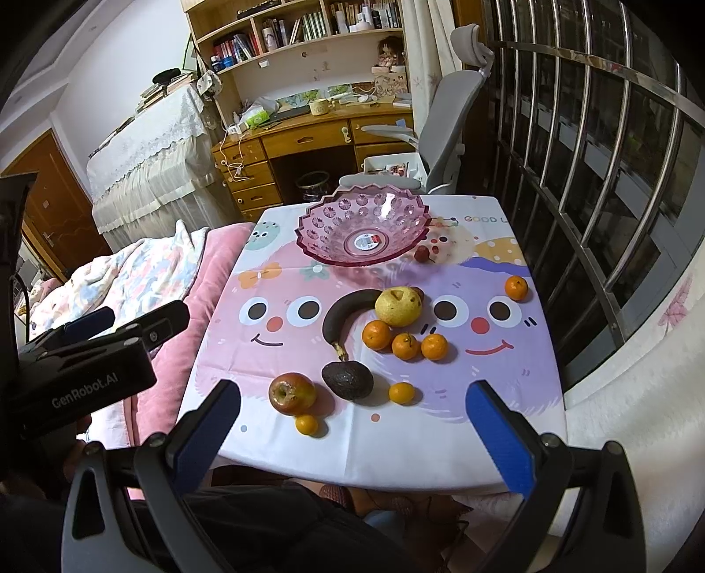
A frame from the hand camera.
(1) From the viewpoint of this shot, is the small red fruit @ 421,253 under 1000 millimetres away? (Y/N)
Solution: Y.
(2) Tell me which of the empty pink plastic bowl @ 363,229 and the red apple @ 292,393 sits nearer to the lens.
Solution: The red apple.
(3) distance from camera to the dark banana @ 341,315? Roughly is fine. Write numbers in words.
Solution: Four hundred fifty-six millimetres.
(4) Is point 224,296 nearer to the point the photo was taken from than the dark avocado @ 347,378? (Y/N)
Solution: N.
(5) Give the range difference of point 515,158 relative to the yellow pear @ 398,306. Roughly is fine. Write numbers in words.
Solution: Two hundred forty-nine millimetres.
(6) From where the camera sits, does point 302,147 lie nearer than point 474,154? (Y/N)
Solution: N.
